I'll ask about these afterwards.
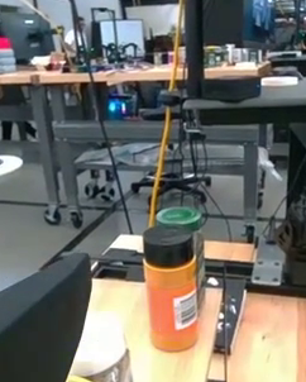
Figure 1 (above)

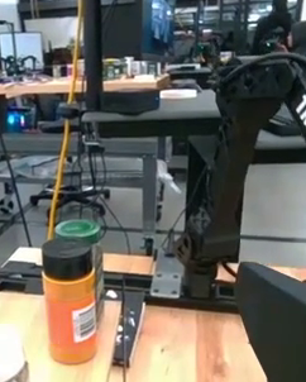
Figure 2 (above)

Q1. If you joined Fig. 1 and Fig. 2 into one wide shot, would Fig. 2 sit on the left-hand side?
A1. no

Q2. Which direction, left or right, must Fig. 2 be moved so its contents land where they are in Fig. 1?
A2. right

